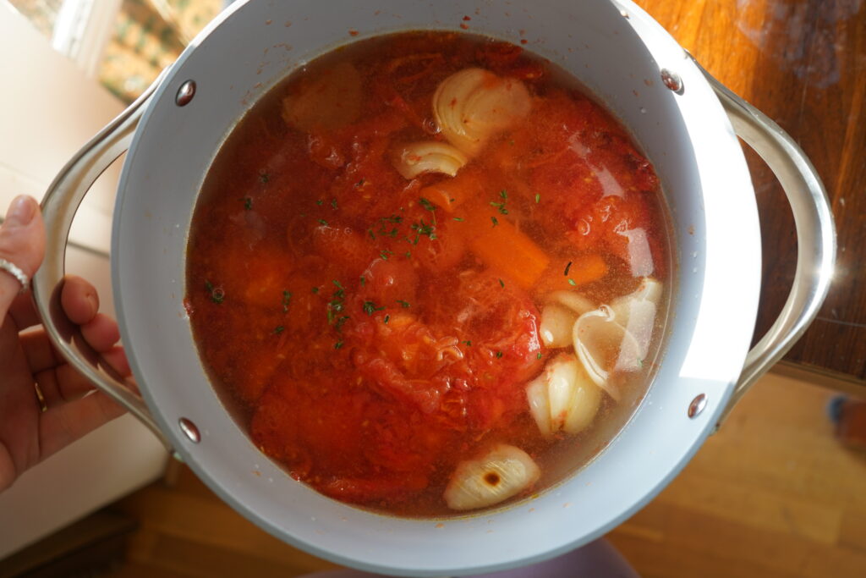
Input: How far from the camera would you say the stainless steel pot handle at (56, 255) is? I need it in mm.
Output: Roughly 389 mm.
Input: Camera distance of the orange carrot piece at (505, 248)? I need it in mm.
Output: 454 mm, roughly.
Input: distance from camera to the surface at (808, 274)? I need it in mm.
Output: 398 mm or so.
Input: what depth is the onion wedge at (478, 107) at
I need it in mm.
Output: Its depth is about 458 mm.
